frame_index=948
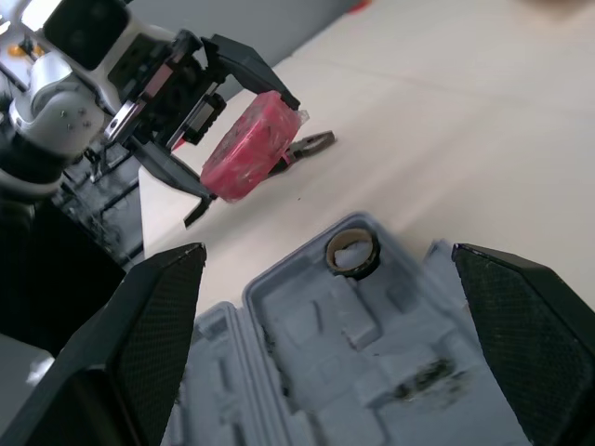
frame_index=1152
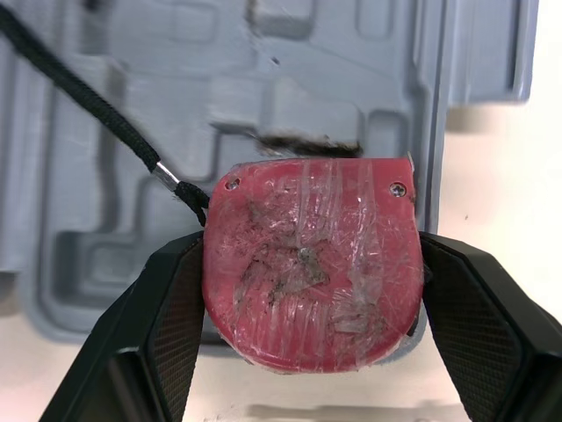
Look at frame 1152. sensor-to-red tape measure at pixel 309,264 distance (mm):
86
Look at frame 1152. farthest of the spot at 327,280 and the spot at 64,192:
spot at 64,192
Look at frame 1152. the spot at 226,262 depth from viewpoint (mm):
89
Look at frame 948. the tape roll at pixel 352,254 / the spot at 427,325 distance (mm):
81
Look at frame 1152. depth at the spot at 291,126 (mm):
107
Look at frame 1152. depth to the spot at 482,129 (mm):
119
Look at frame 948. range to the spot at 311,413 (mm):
208
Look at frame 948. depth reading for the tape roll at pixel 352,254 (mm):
270
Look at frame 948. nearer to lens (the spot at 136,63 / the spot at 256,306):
spot at 136,63
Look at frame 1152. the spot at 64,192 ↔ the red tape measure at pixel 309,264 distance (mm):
79
